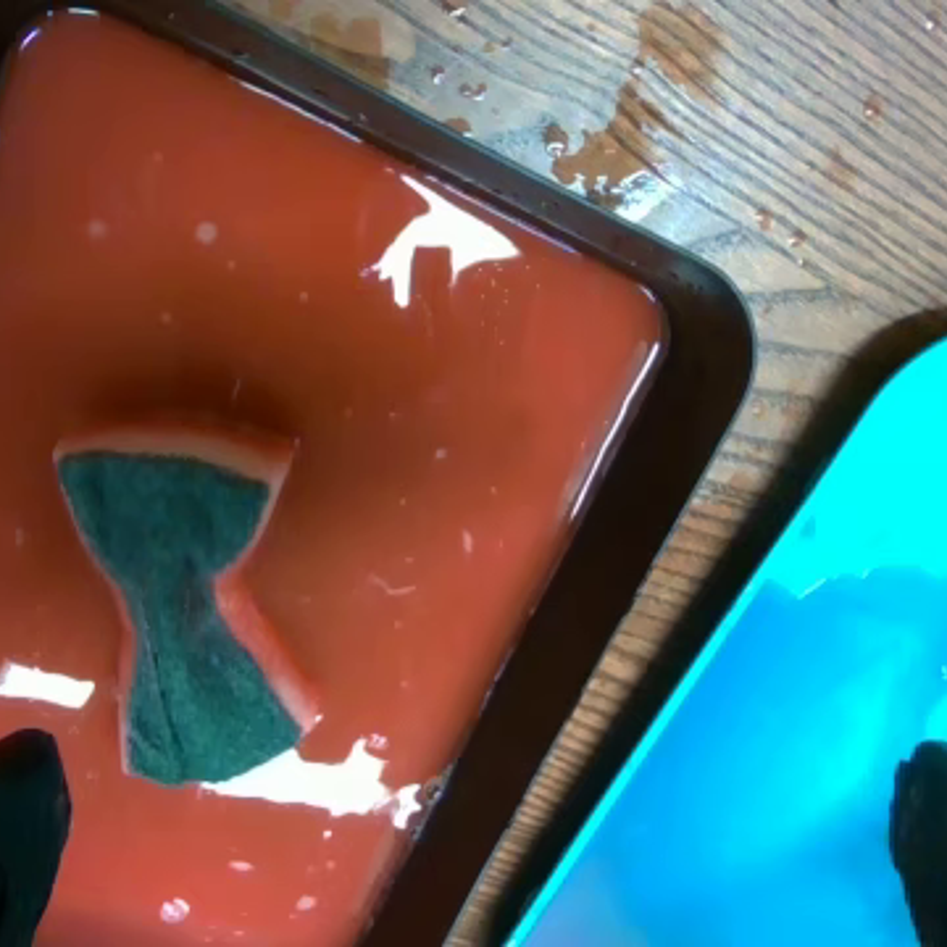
(1) Would you say the sponge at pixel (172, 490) is less than 60 mm from the gripper's fingertips?
Solution: no
